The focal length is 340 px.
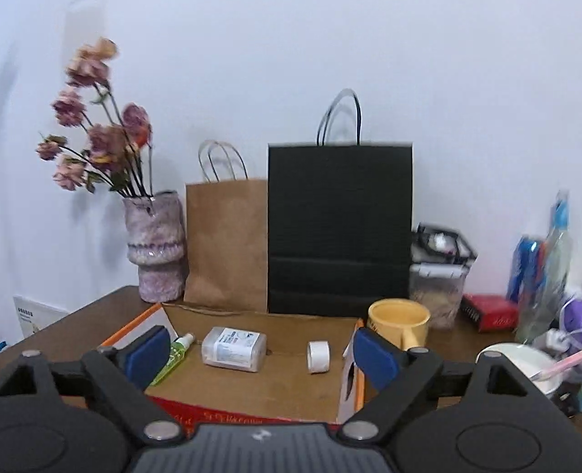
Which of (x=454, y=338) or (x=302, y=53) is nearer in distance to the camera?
(x=454, y=338)

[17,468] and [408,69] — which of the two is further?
[408,69]

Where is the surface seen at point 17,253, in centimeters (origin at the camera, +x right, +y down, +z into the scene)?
(-106.9, 5.6, 100.9)

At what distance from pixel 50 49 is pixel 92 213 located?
618mm

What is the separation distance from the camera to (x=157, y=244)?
67.8cm

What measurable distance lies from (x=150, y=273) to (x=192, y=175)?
0.798ft

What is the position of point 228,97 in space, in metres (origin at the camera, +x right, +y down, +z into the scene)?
(-0.132, -0.305, 0.688)

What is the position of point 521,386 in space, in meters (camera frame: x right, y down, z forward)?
(0.062, 0.038, 0.067)

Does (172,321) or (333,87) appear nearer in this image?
(172,321)

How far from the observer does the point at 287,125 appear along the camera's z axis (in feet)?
2.199

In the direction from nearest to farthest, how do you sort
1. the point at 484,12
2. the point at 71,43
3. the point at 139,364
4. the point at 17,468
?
the point at 17,468 → the point at 139,364 → the point at 484,12 → the point at 71,43

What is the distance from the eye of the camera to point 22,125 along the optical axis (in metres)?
0.881

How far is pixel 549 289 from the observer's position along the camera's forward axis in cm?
51.7

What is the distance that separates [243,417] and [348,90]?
596mm

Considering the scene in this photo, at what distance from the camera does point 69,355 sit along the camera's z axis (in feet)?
1.523

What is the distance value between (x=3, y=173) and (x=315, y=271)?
1256 millimetres

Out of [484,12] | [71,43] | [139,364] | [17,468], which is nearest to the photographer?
[17,468]

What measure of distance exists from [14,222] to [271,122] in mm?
1074

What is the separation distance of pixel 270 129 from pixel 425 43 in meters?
0.374

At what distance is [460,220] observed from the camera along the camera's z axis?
62.0 cm

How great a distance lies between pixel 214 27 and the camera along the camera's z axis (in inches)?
25.96

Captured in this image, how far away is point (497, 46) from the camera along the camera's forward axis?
518mm

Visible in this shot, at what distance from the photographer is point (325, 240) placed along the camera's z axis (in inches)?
22.98
